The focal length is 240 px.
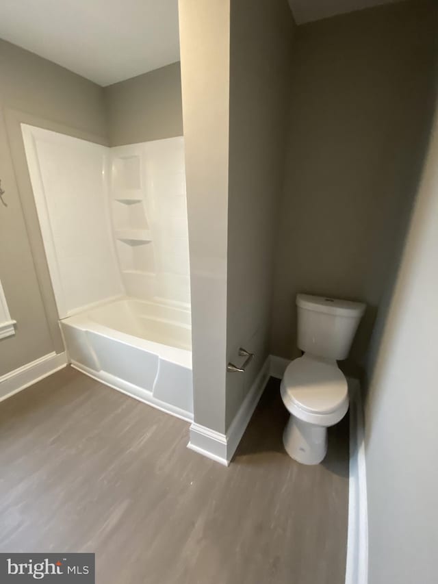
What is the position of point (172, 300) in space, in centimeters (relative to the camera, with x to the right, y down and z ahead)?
(-45, 8, 234)

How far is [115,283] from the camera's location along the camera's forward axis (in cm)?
251

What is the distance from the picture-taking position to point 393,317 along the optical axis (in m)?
1.11

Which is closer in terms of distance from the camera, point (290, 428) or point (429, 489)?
point (429, 489)

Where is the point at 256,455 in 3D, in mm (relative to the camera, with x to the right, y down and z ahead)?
(213, 934, 1360)

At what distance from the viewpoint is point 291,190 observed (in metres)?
1.58

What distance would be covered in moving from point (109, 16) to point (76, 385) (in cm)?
242

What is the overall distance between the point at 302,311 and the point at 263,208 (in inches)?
28.2

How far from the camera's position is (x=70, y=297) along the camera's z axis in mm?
2107

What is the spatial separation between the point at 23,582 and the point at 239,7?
2.19 m

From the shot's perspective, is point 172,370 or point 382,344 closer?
point 382,344

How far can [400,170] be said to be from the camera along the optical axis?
130cm

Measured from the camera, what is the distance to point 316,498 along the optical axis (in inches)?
45.4

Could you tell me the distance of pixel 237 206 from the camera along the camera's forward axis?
3.23 ft

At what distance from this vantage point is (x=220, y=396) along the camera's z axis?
1206 mm

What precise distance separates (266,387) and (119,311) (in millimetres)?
1581

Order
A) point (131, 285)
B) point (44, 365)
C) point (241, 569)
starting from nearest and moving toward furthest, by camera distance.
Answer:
point (241, 569) < point (44, 365) < point (131, 285)

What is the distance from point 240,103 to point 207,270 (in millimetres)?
632

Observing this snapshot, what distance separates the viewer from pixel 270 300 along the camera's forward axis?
70.7 inches

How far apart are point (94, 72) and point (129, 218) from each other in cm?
112

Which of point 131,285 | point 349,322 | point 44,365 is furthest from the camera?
point 131,285

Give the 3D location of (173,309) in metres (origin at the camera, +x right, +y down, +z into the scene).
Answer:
(-0.44, 0.16, 2.29)

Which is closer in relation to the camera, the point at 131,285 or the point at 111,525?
the point at 111,525
